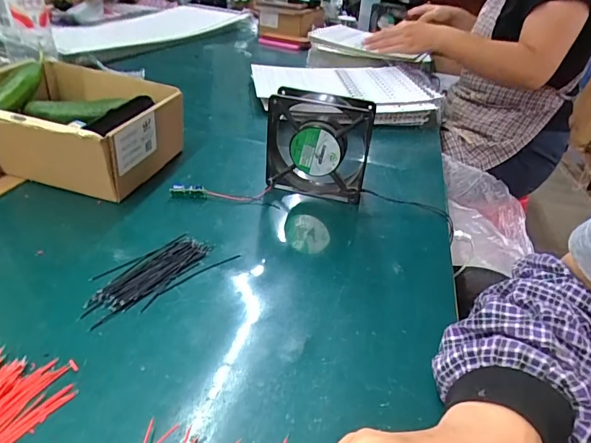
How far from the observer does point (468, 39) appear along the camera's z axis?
3.042 ft

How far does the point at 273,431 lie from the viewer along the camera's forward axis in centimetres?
27.8

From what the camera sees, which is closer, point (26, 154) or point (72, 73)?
point (26, 154)

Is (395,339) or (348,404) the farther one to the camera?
(395,339)

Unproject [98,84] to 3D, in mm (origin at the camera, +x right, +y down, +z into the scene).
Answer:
(-271, -189, 596)

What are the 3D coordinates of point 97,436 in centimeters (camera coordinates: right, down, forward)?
(-12.3, 13.4, 26.9)

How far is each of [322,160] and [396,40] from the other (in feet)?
1.786

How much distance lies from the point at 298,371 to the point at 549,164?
97.6 centimetres

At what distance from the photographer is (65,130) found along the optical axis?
444 millimetres

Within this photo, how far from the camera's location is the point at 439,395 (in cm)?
29.6

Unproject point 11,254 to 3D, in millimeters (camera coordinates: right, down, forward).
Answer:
(-262, 30, 403)

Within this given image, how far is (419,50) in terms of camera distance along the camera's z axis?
909 millimetres

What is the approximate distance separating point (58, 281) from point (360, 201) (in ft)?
1.074

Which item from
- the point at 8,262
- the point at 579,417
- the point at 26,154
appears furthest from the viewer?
the point at 26,154

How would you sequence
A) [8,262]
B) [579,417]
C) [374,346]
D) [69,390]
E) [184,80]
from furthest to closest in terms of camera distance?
[184,80] > [8,262] > [374,346] > [69,390] > [579,417]

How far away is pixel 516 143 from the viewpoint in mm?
948

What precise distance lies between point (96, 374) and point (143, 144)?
0.274 metres

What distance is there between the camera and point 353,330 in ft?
1.152

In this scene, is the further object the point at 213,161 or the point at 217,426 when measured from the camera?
the point at 213,161

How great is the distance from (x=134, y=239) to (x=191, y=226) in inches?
2.26

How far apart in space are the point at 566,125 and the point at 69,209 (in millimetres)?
1057

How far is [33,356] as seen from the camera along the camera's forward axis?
316 millimetres

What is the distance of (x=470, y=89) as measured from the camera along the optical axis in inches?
40.73
